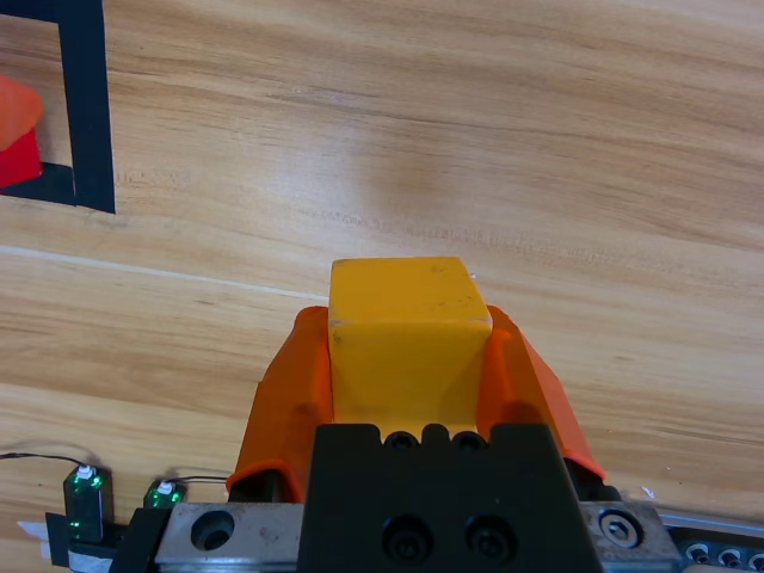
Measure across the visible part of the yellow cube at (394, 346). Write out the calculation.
Real span ~ 4.1 cm
Edge pixels: (330, 346), (484, 346)
Span in the image = 484 - 330 = 154 px
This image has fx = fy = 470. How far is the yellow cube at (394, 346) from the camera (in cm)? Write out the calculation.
Distance = focal length * real span / span in the image = 470 * 4.1 / 154 = 12.5 cm
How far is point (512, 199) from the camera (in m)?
0.23
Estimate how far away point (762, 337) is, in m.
0.26
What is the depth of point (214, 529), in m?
0.08
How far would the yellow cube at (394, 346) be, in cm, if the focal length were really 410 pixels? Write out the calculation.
Distance = focal length * real span / span in the image = 410 * 4.1 / 154 = 10.9 cm
